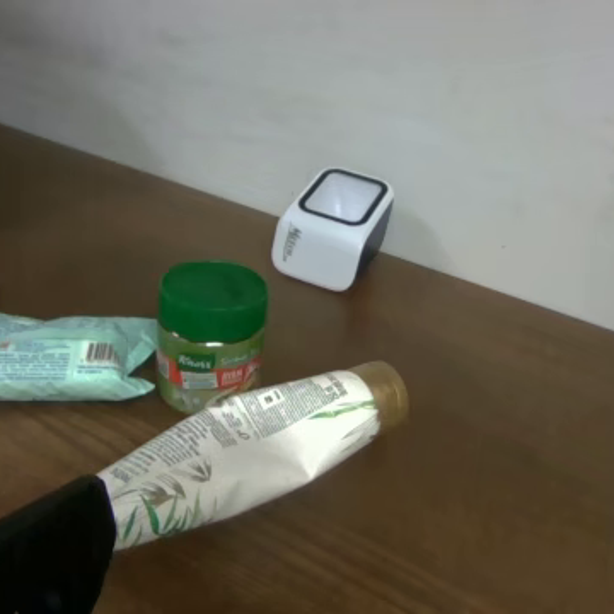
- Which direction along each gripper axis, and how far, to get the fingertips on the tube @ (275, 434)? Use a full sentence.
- You'd move 6.0 cm to the left, 12.0 cm down and 17.6 cm forward.
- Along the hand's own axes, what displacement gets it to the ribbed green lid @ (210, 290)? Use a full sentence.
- Move the gripper 10.6 cm to the left, 6.0 cm down and 23.6 cm forward.
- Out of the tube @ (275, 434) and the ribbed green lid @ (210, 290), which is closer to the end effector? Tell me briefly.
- That's the tube.
